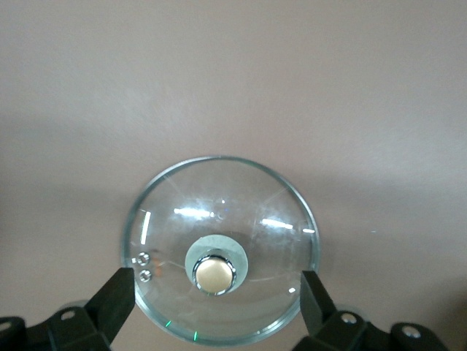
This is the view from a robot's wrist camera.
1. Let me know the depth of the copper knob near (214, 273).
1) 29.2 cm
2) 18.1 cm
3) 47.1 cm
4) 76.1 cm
1)
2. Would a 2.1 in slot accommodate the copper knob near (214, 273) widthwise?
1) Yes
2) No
1)
